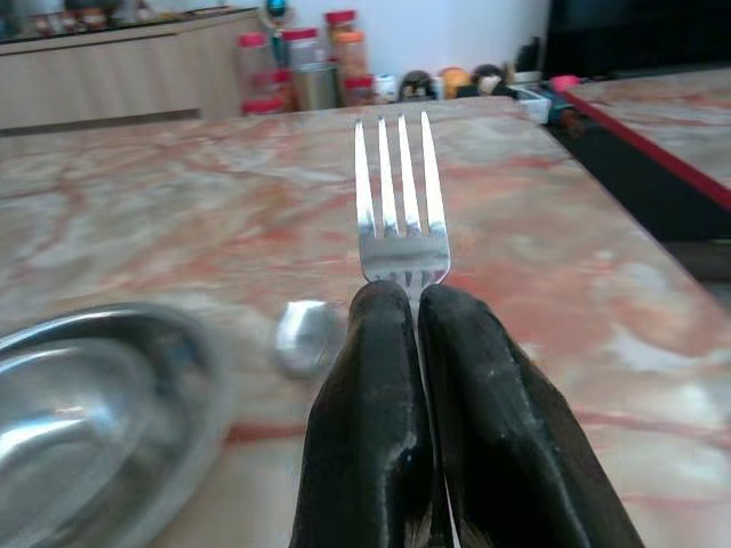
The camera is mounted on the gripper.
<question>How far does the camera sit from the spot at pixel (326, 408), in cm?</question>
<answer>Approx. 6.4 cm.</answer>
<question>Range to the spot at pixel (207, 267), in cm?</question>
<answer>Approx. 34.1 cm.</answer>
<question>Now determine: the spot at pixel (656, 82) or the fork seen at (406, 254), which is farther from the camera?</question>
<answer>The spot at pixel (656, 82).</answer>
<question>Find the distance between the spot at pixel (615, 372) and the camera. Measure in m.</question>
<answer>Approx. 0.217 m.</answer>
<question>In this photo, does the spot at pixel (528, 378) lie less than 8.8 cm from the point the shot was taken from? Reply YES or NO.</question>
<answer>YES.</answer>
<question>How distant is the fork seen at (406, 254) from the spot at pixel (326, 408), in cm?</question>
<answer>Approx. 6.5 cm.</answer>
